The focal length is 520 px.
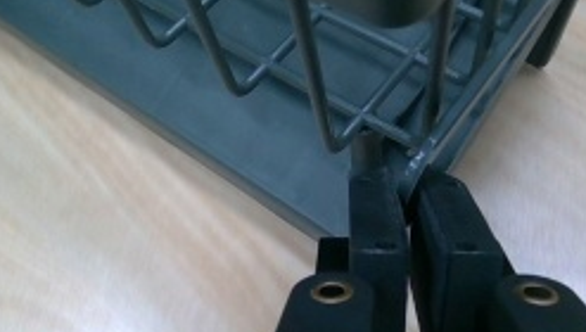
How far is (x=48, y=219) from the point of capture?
0.18 meters

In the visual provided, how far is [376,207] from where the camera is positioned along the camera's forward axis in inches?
3.44

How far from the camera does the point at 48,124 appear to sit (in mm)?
195

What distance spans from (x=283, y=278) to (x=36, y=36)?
131 mm

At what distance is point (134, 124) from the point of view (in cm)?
18.8

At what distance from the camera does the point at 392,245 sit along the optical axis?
7.6 cm

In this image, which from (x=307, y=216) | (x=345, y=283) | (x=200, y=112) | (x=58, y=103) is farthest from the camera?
(x=58, y=103)

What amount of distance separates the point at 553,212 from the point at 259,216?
0.09m

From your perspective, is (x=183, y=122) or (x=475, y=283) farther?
(x=183, y=122)

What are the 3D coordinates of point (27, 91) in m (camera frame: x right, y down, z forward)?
(-0.096, -0.027, 0.204)

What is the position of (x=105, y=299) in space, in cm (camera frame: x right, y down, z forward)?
(-5.5, 4.0, 15.9)

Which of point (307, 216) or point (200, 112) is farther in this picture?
point (200, 112)

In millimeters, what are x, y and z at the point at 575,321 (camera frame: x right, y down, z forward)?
(36, 20, 61)

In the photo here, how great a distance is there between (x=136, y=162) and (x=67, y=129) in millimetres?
31

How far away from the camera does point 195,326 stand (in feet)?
0.49

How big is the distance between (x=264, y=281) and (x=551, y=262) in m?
0.08

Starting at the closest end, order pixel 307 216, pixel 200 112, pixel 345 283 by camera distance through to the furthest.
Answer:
pixel 345 283
pixel 307 216
pixel 200 112

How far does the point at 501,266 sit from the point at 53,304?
0.14 m

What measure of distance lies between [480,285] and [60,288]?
134 millimetres

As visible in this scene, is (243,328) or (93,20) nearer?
(243,328)

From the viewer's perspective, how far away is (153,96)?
18.0 cm

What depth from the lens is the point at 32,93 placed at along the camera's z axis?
0.666ft

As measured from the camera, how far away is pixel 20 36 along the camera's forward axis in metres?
0.21
